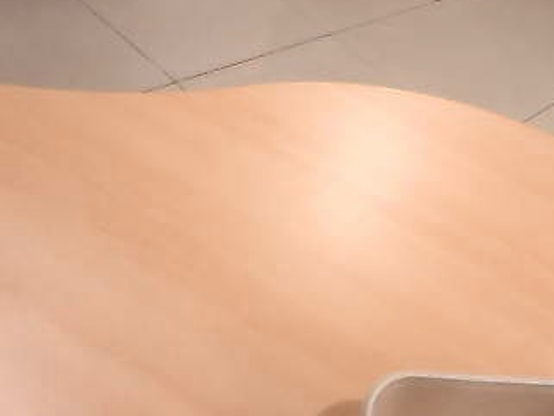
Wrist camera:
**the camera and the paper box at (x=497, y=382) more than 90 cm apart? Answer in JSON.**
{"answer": false}

